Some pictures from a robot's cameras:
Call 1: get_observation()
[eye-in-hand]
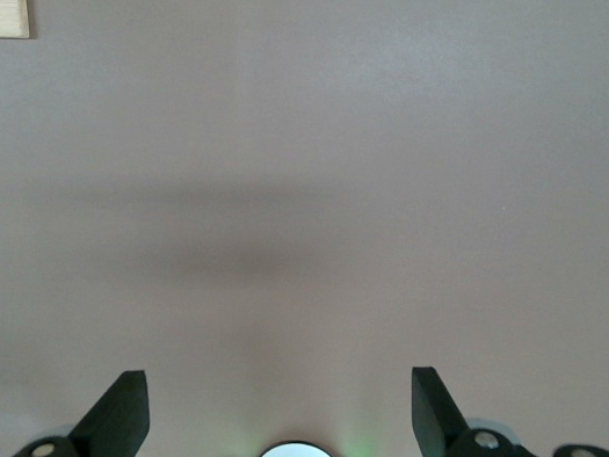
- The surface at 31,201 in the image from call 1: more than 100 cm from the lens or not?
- no
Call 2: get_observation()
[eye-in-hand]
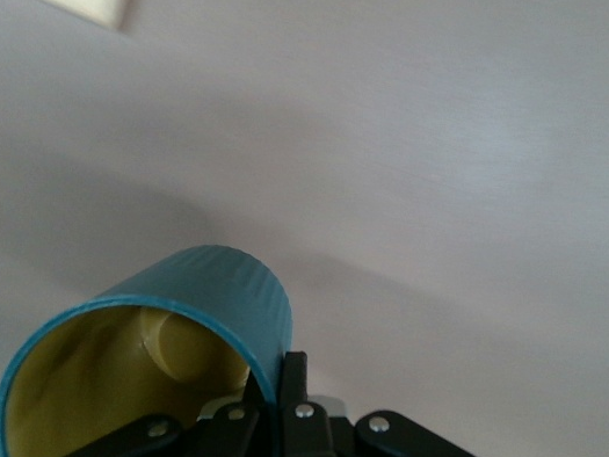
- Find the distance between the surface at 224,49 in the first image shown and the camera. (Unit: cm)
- 57.7 cm
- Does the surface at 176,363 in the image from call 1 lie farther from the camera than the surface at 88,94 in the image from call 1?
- yes
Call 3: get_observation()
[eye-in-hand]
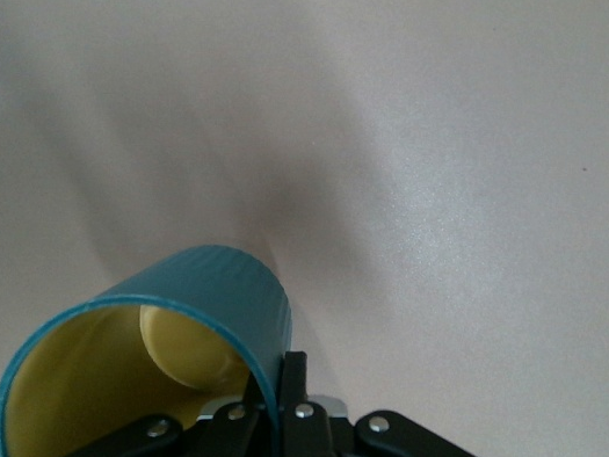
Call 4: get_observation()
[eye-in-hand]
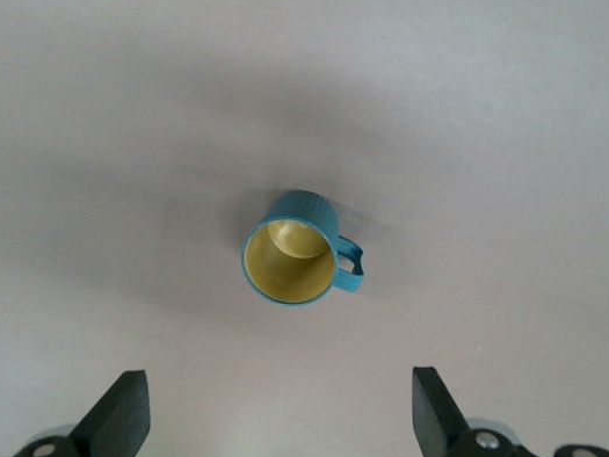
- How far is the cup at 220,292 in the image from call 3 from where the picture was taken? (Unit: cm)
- 14.8 cm
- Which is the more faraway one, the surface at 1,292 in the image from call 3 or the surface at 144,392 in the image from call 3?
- the surface at 1,292 in the image from call 3
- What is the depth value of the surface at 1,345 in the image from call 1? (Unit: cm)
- 71.5 cm
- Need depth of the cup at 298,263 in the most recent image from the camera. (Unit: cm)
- 46.3 cm
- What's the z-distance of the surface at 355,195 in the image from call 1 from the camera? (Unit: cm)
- 61.8 cm
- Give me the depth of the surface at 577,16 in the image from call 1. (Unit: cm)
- 54.1 cm
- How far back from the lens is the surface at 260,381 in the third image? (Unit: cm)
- 12.6 cm
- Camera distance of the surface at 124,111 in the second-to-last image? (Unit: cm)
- 23.7 cm
